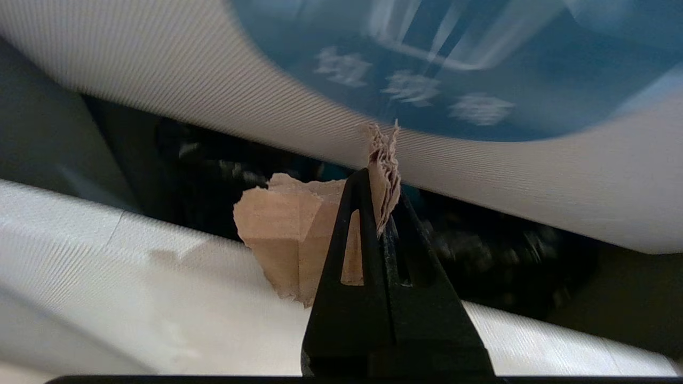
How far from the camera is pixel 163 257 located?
13.1 centimetres

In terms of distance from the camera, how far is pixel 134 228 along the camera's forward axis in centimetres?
13.2

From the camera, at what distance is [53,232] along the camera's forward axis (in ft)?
0.42

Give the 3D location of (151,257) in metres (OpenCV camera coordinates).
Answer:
(-0.072, 0.023, 0.130)

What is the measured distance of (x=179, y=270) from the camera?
0.436 feet

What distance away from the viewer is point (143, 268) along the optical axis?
13.4 cm

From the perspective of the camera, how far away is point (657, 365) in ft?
0.50

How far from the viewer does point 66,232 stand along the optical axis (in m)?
0.13

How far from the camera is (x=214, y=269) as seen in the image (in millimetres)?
136

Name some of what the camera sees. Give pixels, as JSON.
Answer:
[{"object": "torn tan paper scrap", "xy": [287, 240]}, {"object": "blue oval sticker", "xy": [453, 69]}]

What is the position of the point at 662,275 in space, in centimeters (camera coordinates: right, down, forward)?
(21.1, 5.2, 22.6)
